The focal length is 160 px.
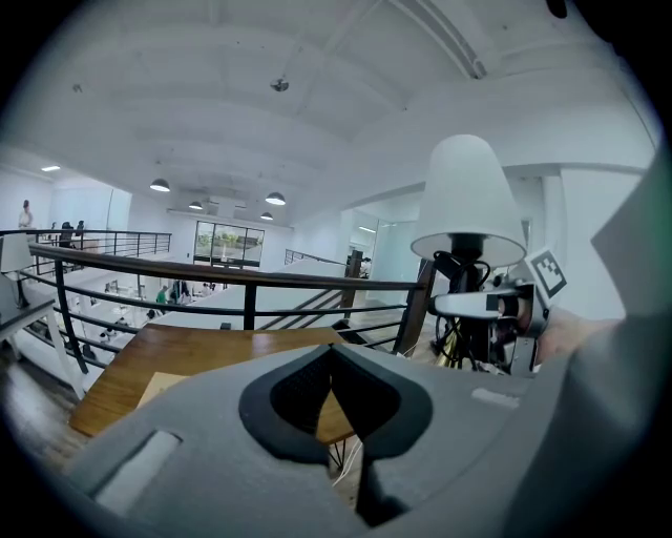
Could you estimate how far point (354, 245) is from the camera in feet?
15.18

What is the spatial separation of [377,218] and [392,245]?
0.92m

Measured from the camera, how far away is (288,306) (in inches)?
95.54

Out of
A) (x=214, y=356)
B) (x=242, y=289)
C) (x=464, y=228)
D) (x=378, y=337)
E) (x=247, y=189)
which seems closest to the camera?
(x=464, y=228)

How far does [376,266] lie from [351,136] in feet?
11.59

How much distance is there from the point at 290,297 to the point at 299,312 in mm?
1538

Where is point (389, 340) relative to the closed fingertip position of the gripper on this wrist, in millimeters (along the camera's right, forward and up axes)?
(535, 1355, -687)

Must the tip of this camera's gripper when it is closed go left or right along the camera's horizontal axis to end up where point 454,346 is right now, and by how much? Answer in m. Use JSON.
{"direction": "right", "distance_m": 0.158}

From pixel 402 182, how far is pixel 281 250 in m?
5.68

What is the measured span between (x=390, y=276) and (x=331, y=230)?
2.12m

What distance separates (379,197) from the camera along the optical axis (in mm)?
2413

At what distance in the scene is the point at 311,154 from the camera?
3522 millimetres

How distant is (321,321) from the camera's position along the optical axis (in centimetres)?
278.3

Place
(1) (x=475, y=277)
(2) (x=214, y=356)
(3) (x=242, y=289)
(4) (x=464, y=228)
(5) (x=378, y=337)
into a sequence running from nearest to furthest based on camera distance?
(4) (x=464, y=228), (1) (x=475, y=277), (2) (x=214, y=356), (3) (x=242, y=289), (5) (x=378, y=337)

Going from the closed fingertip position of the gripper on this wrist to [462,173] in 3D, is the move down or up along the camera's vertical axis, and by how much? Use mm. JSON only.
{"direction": "up", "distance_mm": 176}

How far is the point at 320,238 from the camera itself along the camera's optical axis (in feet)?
14.93

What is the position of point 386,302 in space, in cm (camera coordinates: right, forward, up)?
(145.4, 426.7, -96.9)

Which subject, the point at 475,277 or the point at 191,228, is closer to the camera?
the point at 475,277

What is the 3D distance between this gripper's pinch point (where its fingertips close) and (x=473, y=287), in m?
0.20

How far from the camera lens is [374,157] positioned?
2366 millimetres

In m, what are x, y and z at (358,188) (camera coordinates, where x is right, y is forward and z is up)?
(0.434, 2.734, 1.468)

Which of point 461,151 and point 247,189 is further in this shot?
point 247,189

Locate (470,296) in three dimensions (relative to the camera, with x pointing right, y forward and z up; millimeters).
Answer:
(159, 150, -34)

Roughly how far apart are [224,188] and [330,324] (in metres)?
6.01

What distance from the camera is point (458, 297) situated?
0.522ft

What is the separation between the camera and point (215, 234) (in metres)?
5.60

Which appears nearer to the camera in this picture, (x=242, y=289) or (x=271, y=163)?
(x=242, y=289)
